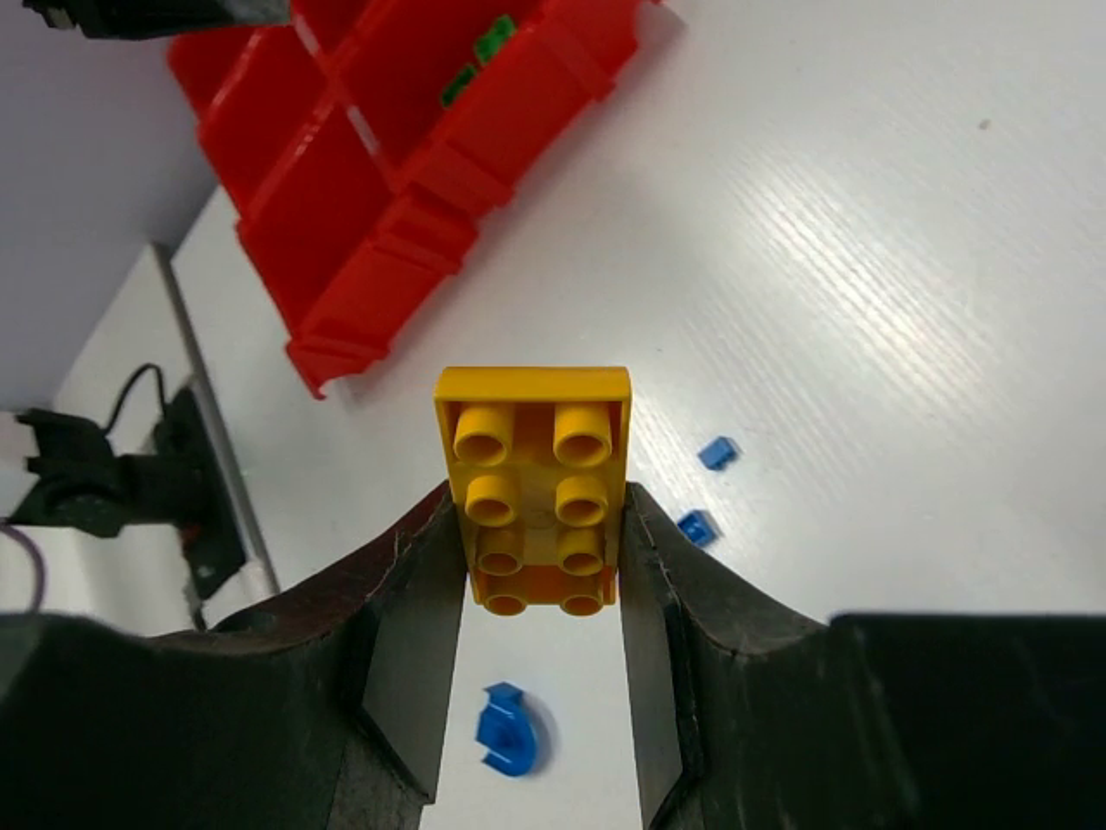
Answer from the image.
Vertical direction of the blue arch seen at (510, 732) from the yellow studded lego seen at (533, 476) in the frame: down
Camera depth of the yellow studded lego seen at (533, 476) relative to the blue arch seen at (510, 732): closer.
